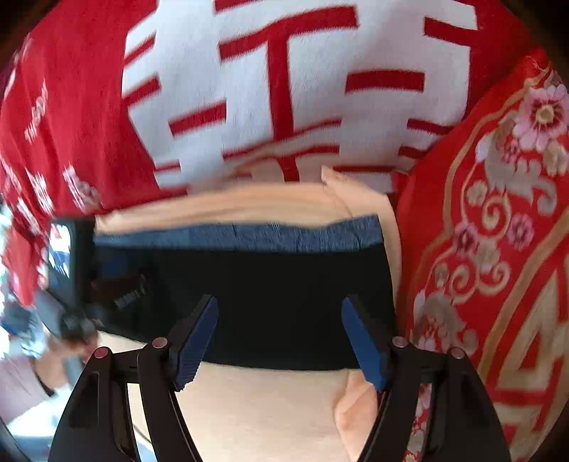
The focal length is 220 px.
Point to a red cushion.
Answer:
(497, 231)

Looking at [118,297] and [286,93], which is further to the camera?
[118,297]

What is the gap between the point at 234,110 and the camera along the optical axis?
0.172 meters

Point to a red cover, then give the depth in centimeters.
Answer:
(284,89), 14.8 centimeters

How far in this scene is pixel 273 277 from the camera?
0.777 ft

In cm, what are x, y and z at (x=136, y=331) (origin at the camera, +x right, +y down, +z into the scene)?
(-21.9, 13.5, 26.4)

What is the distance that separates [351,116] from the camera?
0.164 meters

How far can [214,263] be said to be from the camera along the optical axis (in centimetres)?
26.2

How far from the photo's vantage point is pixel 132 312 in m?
0.275

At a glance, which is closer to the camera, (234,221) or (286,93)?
(286,93)

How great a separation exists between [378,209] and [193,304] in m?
0.245

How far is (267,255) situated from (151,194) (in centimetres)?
23.4

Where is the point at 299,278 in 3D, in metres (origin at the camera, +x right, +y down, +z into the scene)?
(0.021, 0.037, 0.229)

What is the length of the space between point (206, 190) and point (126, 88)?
193 millimetres

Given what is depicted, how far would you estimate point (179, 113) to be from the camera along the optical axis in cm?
17.7

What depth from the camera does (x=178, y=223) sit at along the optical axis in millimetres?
314

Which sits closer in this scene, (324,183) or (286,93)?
(286,93)

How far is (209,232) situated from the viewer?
0.273 metres

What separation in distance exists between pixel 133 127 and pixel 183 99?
8.5cm
